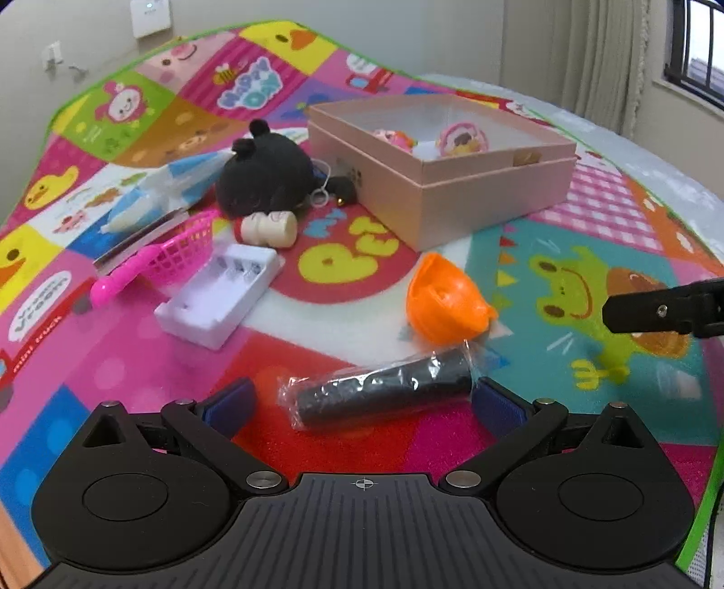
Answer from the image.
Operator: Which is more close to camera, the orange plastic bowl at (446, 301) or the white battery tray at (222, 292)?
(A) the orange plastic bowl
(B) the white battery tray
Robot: (A) the orange plastic bowl
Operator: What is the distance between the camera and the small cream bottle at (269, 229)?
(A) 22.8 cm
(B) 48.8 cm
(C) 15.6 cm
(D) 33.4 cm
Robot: (A) 22.8 cm
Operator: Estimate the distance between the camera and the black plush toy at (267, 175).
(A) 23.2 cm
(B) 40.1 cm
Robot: (A) 23.2 cm
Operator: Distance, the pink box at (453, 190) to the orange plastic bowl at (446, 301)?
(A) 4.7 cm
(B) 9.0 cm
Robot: (B) 9.0 cm
